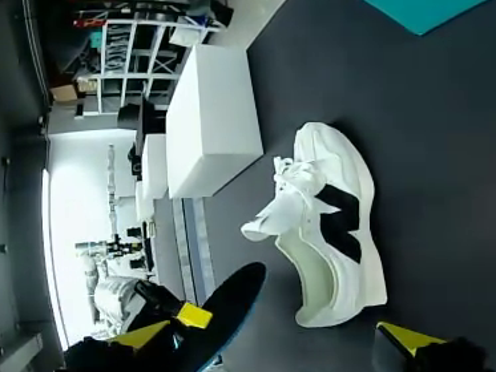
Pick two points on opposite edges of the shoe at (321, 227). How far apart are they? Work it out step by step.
True size ≈ 23.8 cm
Edges: (279, 159), (369, 305)
Size in the image = √((369 - 279)² + (305 - 159)²) = 172 px
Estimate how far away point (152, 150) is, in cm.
148.3
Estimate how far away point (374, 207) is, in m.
0.36
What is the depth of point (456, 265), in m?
0.27
